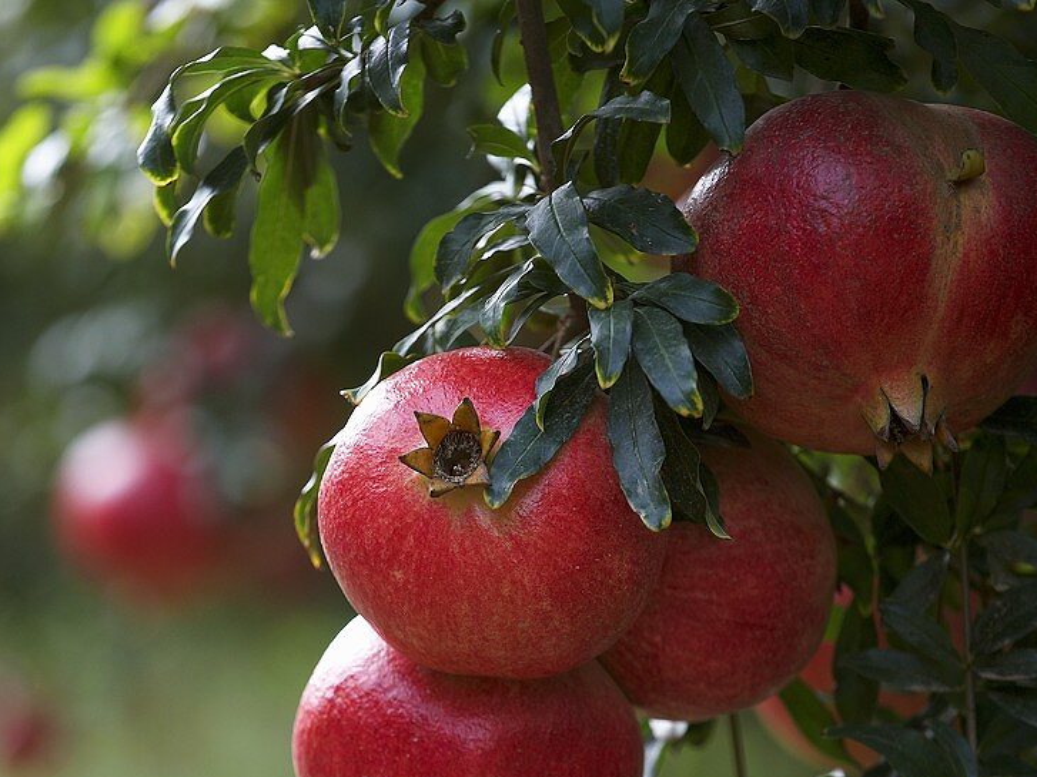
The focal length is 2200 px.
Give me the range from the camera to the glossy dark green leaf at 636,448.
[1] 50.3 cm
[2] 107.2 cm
[1]
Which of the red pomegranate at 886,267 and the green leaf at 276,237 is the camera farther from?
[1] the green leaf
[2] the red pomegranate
[1]
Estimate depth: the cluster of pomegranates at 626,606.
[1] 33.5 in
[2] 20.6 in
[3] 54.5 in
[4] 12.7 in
[2]
